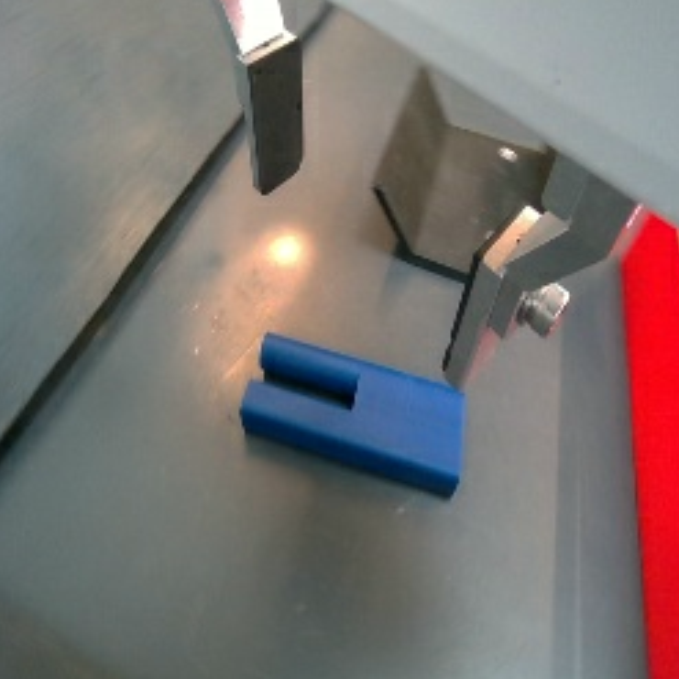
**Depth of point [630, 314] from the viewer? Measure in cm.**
24.6 cm.

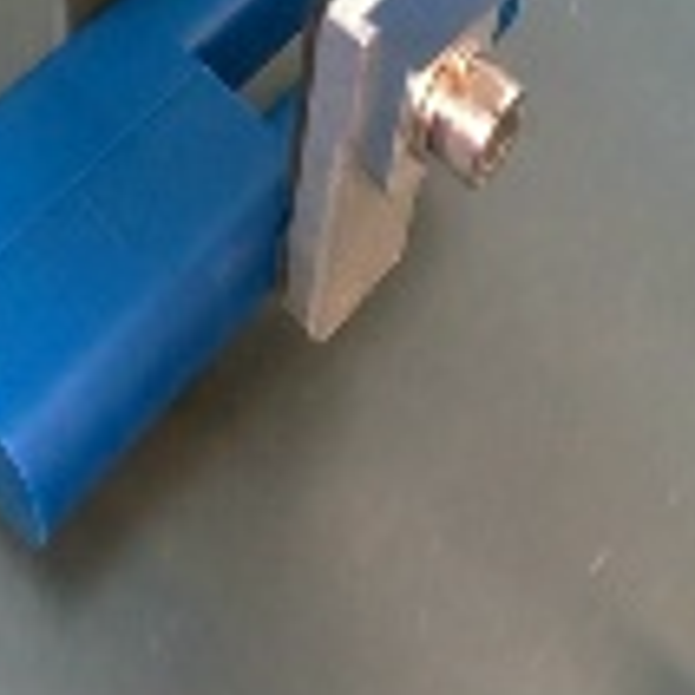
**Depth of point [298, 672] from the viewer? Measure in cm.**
13.7 cm.

